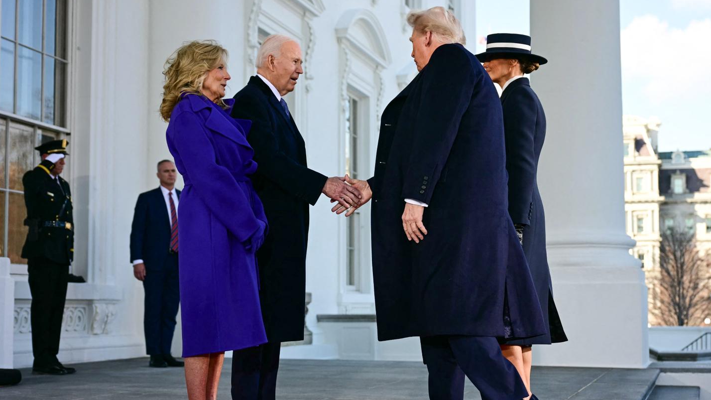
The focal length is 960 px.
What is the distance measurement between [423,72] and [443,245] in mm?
708

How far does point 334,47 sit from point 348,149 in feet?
6.45

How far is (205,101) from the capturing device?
397 centimetres

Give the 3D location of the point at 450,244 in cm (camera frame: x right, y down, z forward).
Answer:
(36, 17, 359)

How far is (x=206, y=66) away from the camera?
3997 millimetres

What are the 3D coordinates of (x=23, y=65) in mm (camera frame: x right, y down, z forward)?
(-3093, -1257, 9051)

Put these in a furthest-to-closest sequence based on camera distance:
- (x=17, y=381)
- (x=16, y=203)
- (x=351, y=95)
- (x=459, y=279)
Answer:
(x=351, y=95) > (x=16, y=203) > (x=17, y=381) > (x=459, y=279)

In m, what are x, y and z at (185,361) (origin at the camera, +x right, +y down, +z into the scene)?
(-0.70, 0.66, 3.96)

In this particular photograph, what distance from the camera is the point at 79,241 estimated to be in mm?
9614

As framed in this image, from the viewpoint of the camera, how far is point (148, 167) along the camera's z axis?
10.4 meters

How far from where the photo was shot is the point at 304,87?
14.3 metres

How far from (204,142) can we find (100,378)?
4066mm

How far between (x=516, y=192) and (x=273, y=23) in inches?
371

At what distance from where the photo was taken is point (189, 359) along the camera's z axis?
387cm

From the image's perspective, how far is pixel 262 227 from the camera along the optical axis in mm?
3956

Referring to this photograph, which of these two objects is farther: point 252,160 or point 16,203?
point 16,203

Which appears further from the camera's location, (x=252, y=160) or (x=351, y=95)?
(x=351, y=95)

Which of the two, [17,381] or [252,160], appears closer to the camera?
[252,160]

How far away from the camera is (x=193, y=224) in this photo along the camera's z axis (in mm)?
3892

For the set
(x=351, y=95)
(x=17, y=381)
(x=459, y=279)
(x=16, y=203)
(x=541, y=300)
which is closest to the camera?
(x=459, y=279)

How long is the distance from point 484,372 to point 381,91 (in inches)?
578

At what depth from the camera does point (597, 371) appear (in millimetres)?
7985

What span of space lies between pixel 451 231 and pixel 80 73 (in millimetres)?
6974
